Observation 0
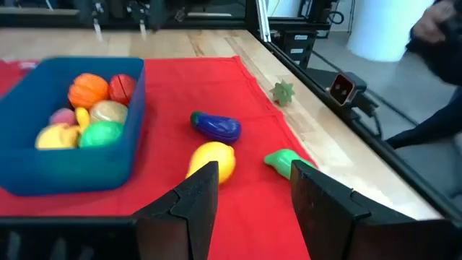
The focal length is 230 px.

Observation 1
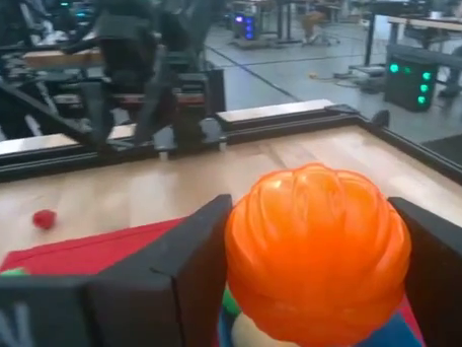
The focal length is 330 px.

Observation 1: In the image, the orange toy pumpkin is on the right.
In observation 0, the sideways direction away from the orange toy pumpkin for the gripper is right.
